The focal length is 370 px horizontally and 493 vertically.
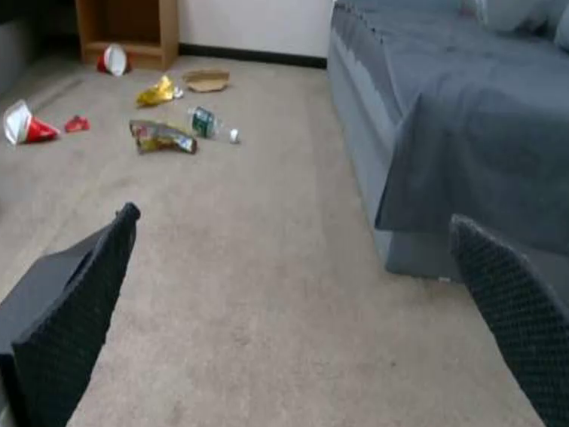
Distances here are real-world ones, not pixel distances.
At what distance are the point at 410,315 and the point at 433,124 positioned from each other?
0.778 ft

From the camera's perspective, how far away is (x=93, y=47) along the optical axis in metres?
1.621

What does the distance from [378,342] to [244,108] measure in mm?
966

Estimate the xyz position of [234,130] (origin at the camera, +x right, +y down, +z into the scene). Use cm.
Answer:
(-15.5, -18.9, 112.5)

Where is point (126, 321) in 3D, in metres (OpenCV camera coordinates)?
(-0.249, 0.128, 0.564)

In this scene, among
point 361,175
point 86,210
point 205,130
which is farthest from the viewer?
point 205,130

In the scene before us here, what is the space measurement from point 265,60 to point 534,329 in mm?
1949

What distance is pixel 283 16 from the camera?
6.087 feet

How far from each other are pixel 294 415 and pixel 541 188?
0.474 m

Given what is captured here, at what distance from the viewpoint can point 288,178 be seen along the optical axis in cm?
98.9

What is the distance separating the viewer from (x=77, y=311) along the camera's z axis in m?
0.081

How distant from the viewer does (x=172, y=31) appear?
5.761 feet

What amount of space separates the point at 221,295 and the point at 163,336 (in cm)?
11.6

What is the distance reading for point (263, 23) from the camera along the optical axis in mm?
1865

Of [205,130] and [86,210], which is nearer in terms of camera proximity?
[86,210]

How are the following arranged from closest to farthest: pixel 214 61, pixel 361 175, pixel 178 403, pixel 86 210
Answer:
pixel 178 403 → pixel 86 210 → pixel 361 175 → pixel 214 61

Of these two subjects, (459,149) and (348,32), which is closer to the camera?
(459,149)

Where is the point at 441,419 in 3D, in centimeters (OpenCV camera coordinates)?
(20.5, 20.2, 48.0)

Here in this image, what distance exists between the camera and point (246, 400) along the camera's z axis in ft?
1.579

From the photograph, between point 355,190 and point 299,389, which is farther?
point 355,190

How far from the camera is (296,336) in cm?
57.5

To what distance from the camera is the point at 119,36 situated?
5.770ft

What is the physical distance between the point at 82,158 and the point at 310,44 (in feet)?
4.189
